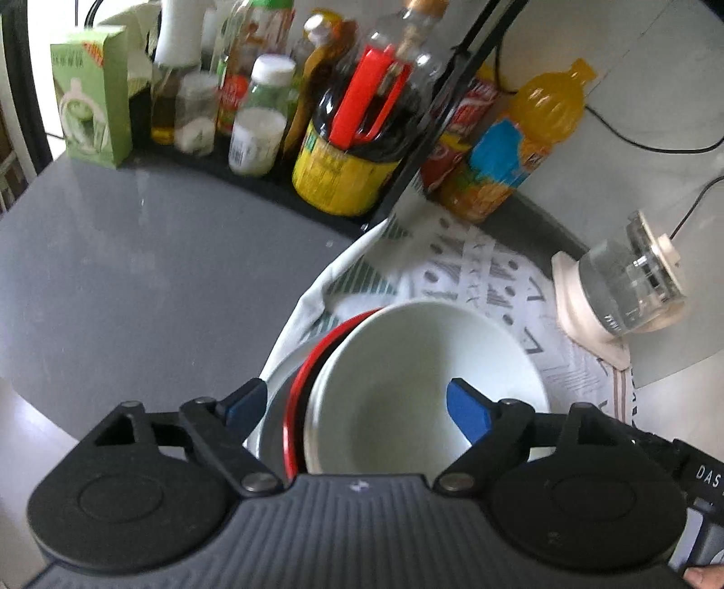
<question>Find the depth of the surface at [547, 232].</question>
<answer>485 mm.</answer>
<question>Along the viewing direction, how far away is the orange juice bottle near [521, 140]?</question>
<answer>322 mm.</answer>
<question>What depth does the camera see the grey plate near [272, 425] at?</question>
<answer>203 mm.</answer>
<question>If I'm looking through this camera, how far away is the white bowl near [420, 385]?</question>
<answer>226 mm.</answer>
